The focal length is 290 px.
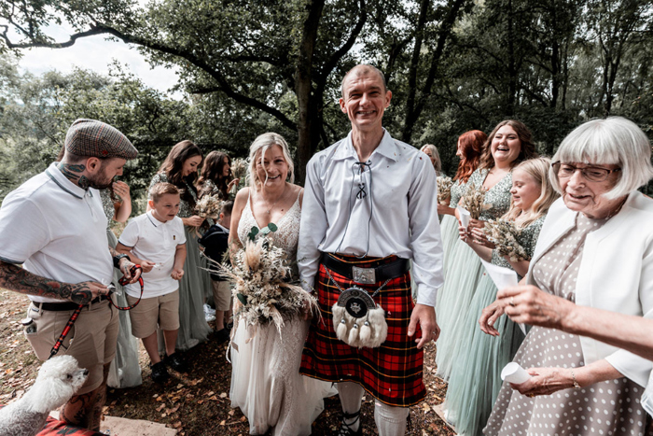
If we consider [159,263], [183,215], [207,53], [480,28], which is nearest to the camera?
[159,263]

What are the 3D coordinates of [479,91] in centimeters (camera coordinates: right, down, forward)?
(848, -696, 1603)

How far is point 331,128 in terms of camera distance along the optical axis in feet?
41.7

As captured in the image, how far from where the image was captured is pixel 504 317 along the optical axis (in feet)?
7.60

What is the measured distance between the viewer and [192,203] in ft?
12.6

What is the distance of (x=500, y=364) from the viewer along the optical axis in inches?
93.0

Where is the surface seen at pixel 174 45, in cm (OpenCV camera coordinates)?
(-467, -531, 893)

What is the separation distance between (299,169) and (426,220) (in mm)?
7228

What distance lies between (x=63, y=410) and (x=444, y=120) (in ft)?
48.2

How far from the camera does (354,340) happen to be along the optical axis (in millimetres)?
1985

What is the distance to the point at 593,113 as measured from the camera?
48.1ft

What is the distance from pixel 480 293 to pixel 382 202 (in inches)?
59.3

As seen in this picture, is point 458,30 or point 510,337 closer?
point 510,337

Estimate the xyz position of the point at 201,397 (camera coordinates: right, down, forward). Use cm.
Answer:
(-134, 192, 311)

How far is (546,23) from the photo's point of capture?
11.1 meters

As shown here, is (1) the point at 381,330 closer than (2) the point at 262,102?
Yes

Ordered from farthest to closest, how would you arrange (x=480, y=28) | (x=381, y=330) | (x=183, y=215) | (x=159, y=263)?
(x=480, y=28)
(x=183, y=215)
(x=159, y=263)
(x=381, y=330)

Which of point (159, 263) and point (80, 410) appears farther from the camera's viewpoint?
point (159, 263)

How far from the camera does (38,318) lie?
73.9 inches

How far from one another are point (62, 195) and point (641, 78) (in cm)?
2227

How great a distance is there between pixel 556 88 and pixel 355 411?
18.9m

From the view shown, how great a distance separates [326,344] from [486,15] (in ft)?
46.3

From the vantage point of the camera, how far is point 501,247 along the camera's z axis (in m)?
2.11
